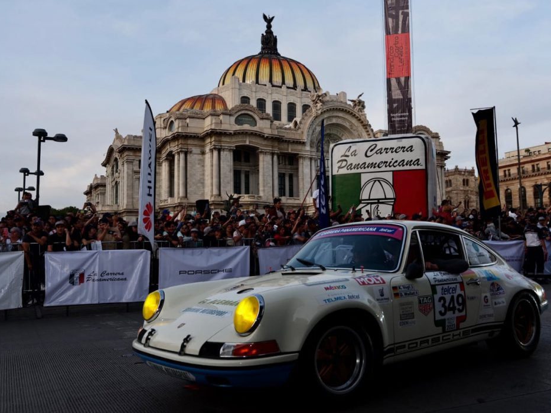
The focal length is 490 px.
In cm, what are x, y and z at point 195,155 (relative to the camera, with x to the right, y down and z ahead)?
(-895, -574, 5474)

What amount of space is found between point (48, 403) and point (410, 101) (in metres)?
31.0

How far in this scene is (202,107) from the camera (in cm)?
5924

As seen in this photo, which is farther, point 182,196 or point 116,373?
point 182,196

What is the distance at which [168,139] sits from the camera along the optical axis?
55.9m

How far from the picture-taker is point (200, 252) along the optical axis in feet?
35.1

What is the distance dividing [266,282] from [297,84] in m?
70.1

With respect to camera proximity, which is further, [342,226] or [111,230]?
[111,230]

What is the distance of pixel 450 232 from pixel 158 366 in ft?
10.8

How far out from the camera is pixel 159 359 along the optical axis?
382cm

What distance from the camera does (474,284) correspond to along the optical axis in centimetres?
502

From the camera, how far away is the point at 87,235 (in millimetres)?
11244

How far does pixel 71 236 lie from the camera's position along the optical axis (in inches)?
415

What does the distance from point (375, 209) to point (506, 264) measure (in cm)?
838

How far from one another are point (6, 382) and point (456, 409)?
4.33m

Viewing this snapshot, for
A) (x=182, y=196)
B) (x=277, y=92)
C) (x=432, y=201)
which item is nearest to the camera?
(x=432, y=201)

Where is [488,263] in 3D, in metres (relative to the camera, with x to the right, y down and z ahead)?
(2.42, 0.65, 5.48)

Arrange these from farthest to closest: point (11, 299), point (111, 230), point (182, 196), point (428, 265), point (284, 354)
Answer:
point (182, 196), point (111, 230), point (11, 299), point (428, 265), point (284, 354)

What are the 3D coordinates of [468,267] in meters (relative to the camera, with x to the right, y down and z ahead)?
(1.89, 0.60, 4.76)

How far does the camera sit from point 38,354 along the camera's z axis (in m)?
6.21

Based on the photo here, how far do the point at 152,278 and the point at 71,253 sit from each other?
172 centimetres

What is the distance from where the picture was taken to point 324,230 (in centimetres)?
537

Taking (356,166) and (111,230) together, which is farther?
(356,166)
